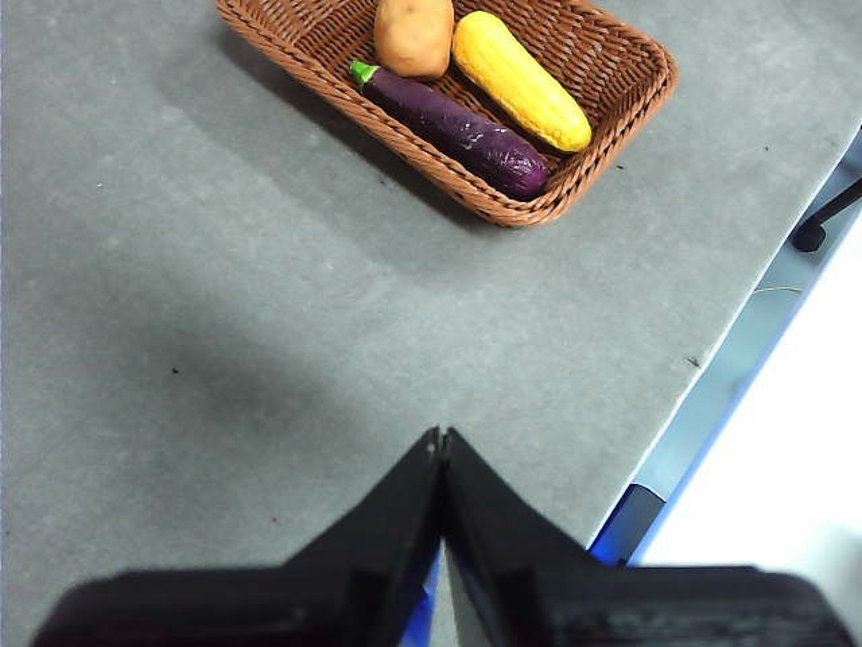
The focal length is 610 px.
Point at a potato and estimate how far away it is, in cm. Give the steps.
Pixel: (411, 27)
Edge pixels: (375, 39), (450, 39)
Span in pixels = 450 − 375 = 75 px
Actual span ≈ 5.3 cm
Distance = focal length × actual span ÷ span in pixels = 610 × 5.3 ÷ 75 = 43.1 cm
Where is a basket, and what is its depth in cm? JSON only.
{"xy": [621, 74], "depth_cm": 43.7}
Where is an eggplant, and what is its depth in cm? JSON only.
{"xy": [492, 151], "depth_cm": 39.5}
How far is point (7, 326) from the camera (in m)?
0.377
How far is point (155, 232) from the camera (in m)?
0.414
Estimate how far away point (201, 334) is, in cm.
38.5
